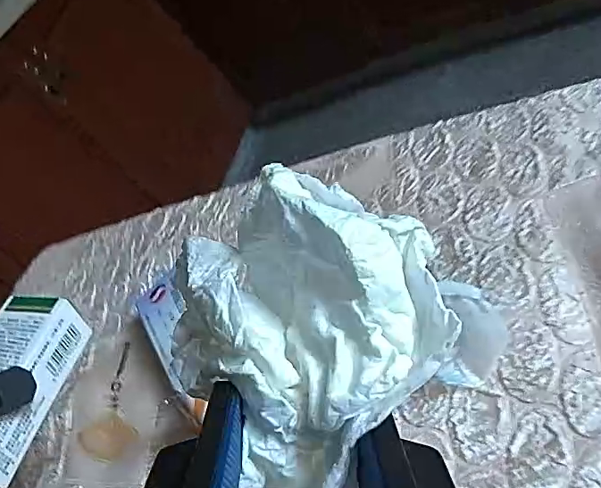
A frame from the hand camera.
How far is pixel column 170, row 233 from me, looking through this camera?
The depth is 49.1 centimetres.
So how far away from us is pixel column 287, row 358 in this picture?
Close to 11.5 centimetres.
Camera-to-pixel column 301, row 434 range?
The depth is 11.5 centimetres.
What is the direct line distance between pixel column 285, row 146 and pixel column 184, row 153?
Straight line: 29.0 centimetres.
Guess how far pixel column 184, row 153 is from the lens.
About 133.1 centimetres from the camera.
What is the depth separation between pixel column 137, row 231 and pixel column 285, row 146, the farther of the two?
Estimated 95.3 centimetres.
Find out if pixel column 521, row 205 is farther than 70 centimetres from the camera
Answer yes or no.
no
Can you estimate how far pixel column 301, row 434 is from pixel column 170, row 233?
Straight line: 39.8 centimetres.
